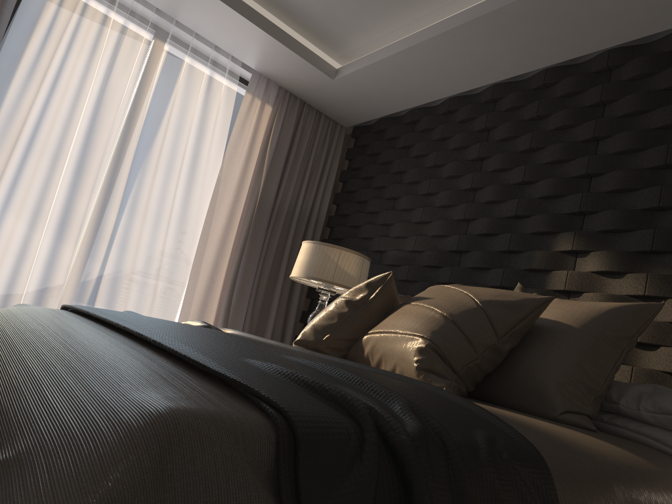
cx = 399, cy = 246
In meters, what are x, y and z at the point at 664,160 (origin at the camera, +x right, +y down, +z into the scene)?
(1.17, -0.38, 2.55)

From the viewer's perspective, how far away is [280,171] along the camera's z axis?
4.45 meters

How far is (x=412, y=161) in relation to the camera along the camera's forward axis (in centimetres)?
409

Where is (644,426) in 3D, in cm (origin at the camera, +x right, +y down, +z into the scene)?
(77, 57, 182)

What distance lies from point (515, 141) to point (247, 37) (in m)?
1.91

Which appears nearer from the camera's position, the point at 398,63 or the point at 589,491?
the point at 589,491

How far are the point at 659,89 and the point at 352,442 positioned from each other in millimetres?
2521

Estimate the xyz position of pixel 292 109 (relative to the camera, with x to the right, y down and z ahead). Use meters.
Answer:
(-0.85, -1.09, 4.57)

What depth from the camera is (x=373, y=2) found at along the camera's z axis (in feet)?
11.2

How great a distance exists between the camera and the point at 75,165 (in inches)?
138

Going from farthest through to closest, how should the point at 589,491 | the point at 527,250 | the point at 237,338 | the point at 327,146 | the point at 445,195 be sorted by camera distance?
the point at 327,146, the point at 445,195, the point at 527,250, the point at 237,338, the point at 589,491

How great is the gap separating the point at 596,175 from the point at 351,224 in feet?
6.78

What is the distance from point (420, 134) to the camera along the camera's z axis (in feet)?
13.5

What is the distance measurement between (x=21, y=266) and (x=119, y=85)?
123cm

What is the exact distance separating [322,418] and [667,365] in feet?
6.22

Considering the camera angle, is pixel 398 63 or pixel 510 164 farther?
pixel 398 63

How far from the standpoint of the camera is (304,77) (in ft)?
13.8

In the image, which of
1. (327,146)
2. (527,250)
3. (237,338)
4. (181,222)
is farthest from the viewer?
(327,146)

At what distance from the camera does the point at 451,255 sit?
3.47 meters

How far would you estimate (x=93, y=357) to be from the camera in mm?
948

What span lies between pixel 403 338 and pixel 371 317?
0.99 ft

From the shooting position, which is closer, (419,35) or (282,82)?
(419,35)

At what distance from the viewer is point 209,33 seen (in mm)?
3908
